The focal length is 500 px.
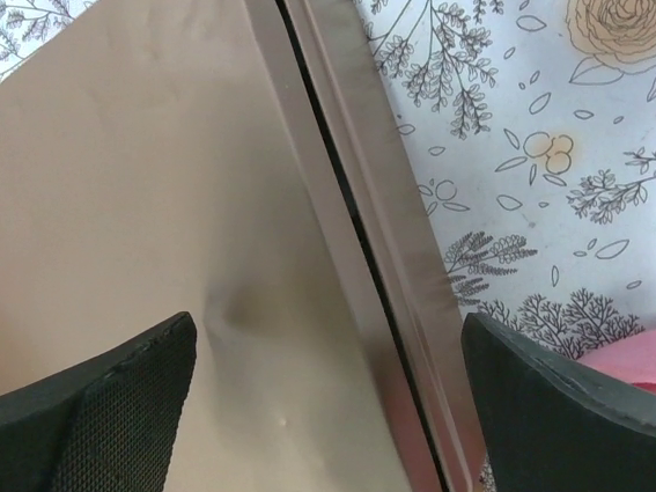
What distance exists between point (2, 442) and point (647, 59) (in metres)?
0.196

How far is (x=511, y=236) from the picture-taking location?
18.7 centimetres

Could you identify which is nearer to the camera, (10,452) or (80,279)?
(10,452)

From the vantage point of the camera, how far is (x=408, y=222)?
7.60 inches

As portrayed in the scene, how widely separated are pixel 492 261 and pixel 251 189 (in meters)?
0.097

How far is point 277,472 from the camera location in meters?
0.162

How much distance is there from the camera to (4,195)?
0.212 m

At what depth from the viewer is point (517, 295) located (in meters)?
0.189

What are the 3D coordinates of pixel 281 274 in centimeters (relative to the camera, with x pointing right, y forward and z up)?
(-1.4, 15.4, -0.9)

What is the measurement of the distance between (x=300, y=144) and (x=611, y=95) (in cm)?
10.7

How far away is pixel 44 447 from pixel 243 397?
9.7 centimetres

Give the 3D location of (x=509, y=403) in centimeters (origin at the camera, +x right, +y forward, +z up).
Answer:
(4.1, 11.1, -3.5)

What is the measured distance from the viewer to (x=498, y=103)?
0.603 ft

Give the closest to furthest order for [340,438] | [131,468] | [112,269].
[131,468]
[340,438]
[112,269]

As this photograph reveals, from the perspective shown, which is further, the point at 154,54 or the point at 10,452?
the point at 154,54

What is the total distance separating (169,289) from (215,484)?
7.1 centimetres

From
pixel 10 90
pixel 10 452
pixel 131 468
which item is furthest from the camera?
pixel 10 90

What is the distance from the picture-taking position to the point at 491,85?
184mm

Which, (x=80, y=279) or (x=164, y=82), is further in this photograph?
(x=80, y=279)

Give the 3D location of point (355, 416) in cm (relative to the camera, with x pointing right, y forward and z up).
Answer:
(0.8, 14.7, -5.1)

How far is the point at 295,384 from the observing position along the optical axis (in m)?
0.157

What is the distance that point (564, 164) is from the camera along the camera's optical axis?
0.176m

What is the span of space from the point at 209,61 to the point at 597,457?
0.467ft
